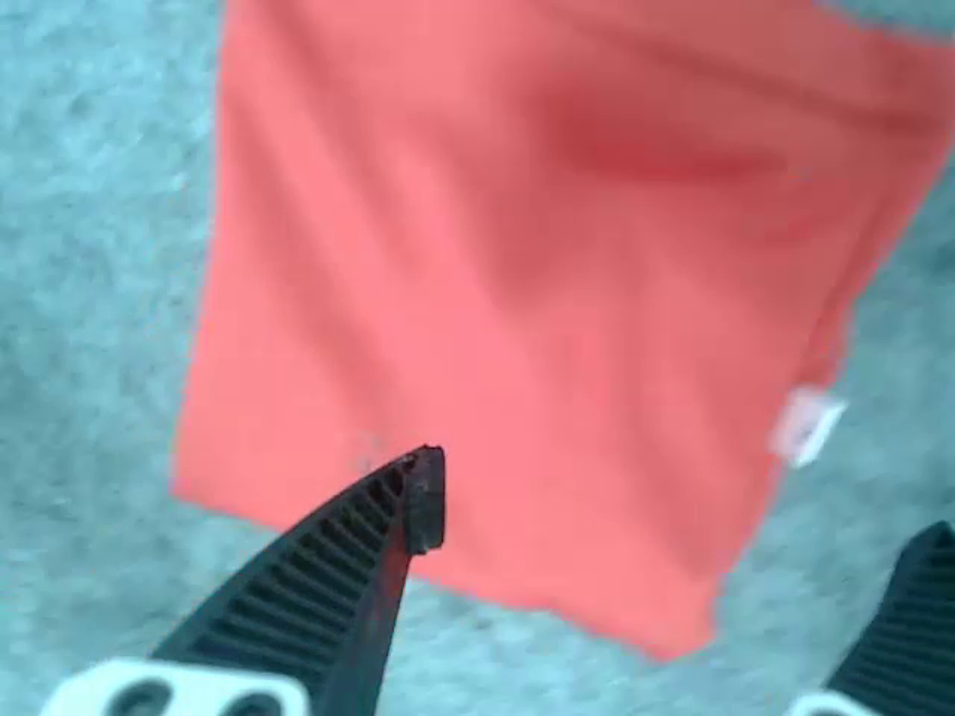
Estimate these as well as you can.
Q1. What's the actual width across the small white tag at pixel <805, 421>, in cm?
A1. About 1.4 cm.

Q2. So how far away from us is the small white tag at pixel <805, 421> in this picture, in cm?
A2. About 18.4 cm.

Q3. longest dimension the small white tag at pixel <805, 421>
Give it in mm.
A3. About 22 mm.

